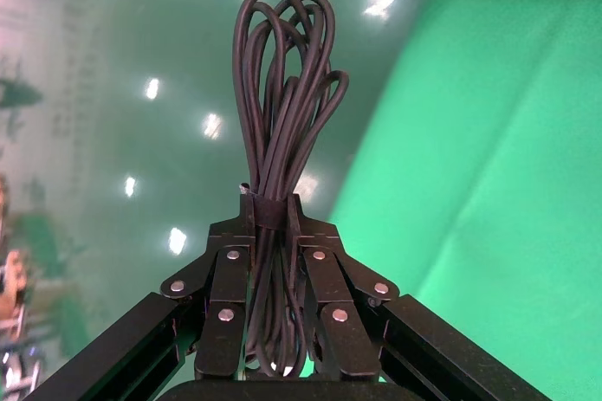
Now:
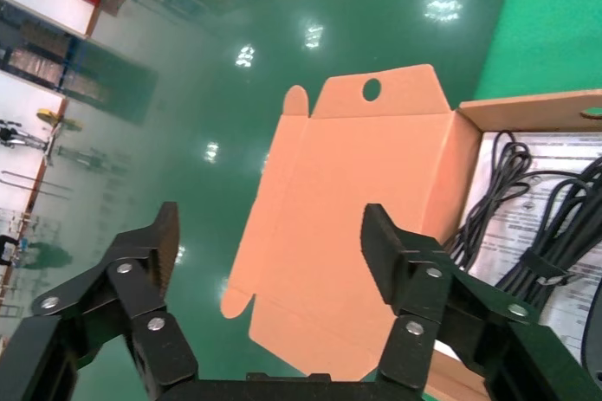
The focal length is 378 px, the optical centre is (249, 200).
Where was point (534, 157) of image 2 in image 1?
out of view
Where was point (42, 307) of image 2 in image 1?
on the gripper
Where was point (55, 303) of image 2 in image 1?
on the gripper
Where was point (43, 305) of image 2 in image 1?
on the gripper
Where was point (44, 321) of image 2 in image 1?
on the gripper
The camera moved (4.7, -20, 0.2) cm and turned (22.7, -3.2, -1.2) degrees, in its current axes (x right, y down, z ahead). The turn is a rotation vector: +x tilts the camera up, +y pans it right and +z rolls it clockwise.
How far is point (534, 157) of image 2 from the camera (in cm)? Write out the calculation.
Match in image 1: out of view, so can't triangulate
Estimated depth: about 29.4 cm
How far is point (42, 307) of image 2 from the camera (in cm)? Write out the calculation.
Match in image 1: it moves with the camera, so can't triangulate
Estimated depth: about 9.7 cm
